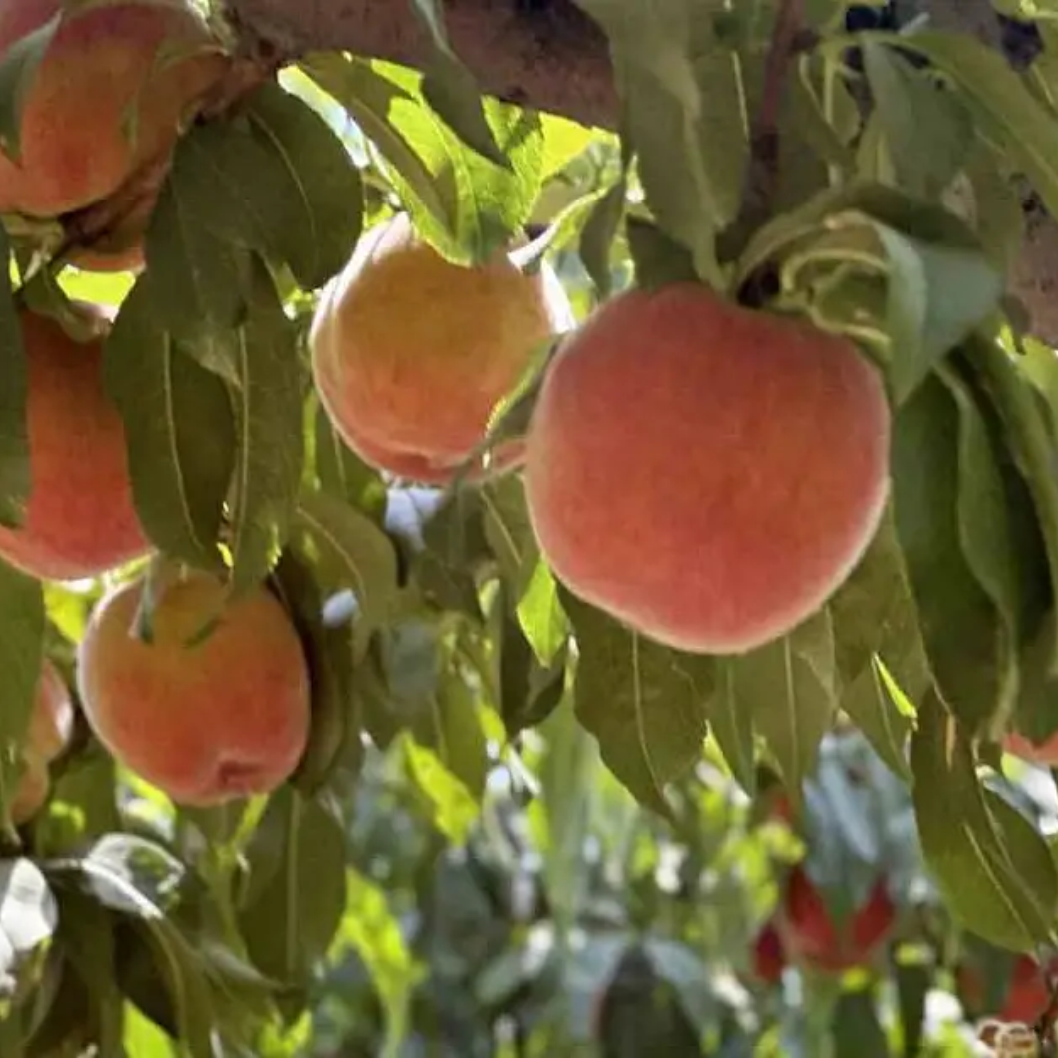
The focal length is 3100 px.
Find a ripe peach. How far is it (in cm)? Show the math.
Location: (705, 468)
Endpoints: (535, 412), (882, 517)
Size in the image = sqrt((882 - 535)^2 + (517 - 412)^2) = 363 px
Physical size ≈ 7.3 cm
Distance = focal length * physical size / size in the image = 3100 * 7.3 / 363 = 62.3 cm
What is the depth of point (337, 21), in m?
0.723
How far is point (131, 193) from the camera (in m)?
0.761
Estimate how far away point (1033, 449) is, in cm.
58.0
